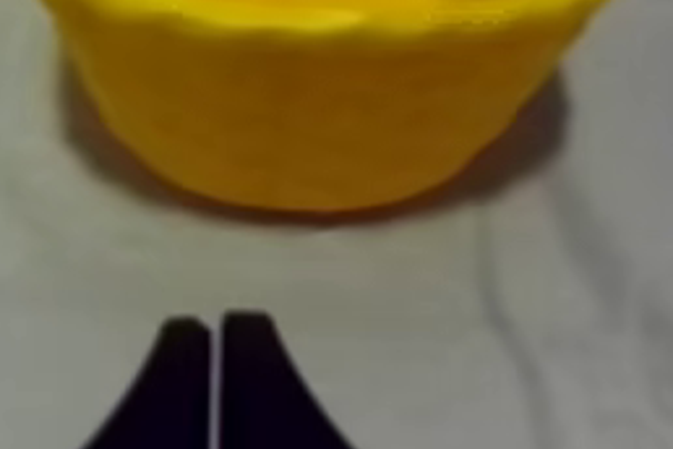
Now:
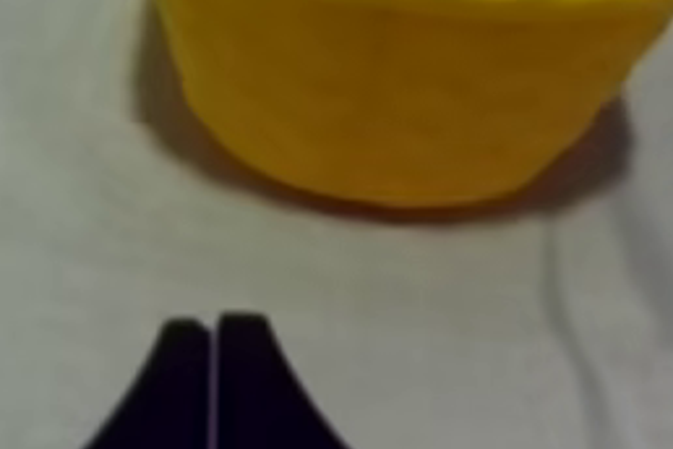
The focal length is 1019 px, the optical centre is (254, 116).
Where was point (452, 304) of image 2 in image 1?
[387, 307]
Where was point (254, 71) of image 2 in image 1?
[166, 108]
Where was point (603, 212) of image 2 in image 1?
[539, 192]
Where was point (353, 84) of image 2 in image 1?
[265, 117]
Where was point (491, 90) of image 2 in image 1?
[406, 109]
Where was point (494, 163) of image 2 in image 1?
[418, 167]
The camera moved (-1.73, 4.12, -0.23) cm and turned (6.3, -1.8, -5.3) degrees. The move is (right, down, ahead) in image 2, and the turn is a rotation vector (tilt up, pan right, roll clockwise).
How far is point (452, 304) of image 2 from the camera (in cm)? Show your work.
Match in image 1: (387, 307)
Lens distortion: small
Without the rotation = (387, 307) rotated by (-6.3, 1.8, 5.3) degrees = (400, 440)
Parallax in y = 440 - 304 = 136 px
Pixels from centre = 440 - 116 = 324 px
Depth = (focal length * move down - pixels from centre * move ahead) / parallax = (1019 * 4.12 - 324 * (-0.23)) / 136 = (4198.28 - (-74.52)) / 136 = 4272.8 / 136 = 31.4 cm
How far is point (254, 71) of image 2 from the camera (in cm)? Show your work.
Match in image 1: (166, 108)
Lens distortion: small
Without the rotation = (166, 108) rotated by (-6.3, 1.8, 5.3) degrees = (194, 213)
Parallax in y = 213 - 71 = 142 px
Pixels from centre = 213 - 116 = 97 px
Depth = (focal length * move down - pixels from centre * move ahead) / parallax = (1019 * 4.12 - 97 * (-0.23)) / 142 = (4198.28 - (-22.31)) / 142 = 4220.59 / 142 = 29.7 cm
